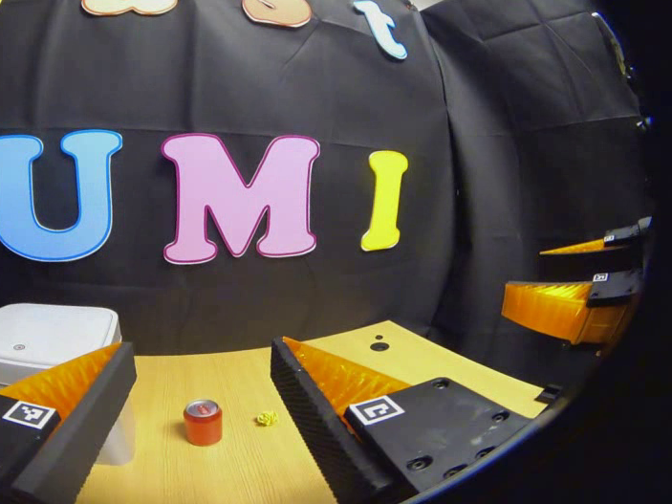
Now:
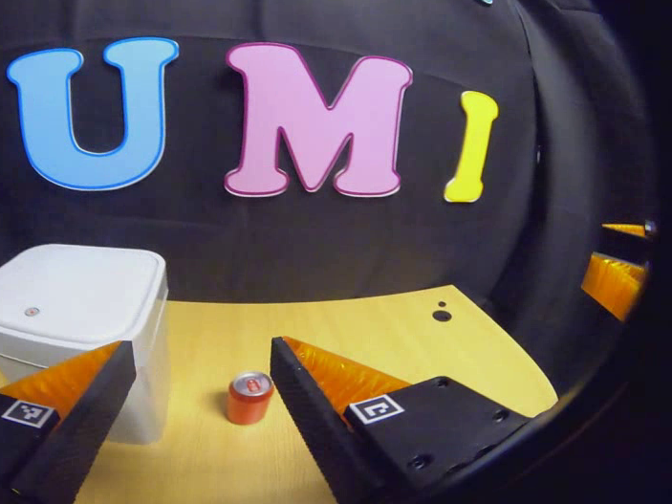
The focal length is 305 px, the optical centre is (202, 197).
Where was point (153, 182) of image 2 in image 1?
[103, 254]
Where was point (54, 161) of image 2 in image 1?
[18, 235]
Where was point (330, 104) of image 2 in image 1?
[248, 183]
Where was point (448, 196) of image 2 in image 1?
[366, 246]
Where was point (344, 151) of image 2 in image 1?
[263, 221]
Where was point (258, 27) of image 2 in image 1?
[187, 118]
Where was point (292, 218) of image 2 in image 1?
[225, 279]
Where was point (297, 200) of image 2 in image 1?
[226, 264]
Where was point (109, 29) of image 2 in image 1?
[65, 118]
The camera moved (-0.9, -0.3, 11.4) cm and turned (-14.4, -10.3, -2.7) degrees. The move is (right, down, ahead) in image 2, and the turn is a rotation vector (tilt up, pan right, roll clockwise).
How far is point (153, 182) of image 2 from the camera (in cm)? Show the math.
Same point in image 1: (103, 254)
Lens distortion: too large to triangulate
Depth by eye ≈ 57.2 cm
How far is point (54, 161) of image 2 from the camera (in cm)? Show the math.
Same point in image 1: (18, 235)
Lens distortion: too large to triangulate
Depth by eye ≈ 55.3 cm
